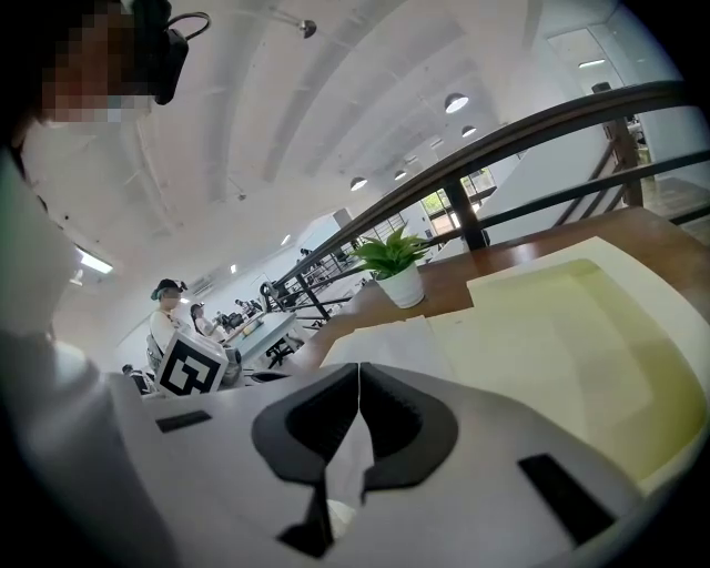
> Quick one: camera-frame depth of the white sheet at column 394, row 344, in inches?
12.1 in
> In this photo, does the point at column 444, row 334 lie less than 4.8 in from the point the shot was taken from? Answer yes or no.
No
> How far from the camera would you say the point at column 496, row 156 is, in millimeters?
312 mm
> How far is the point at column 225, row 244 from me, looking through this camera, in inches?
131.2 in
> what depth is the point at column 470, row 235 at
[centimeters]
48.6 cm
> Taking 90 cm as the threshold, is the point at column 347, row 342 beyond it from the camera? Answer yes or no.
No
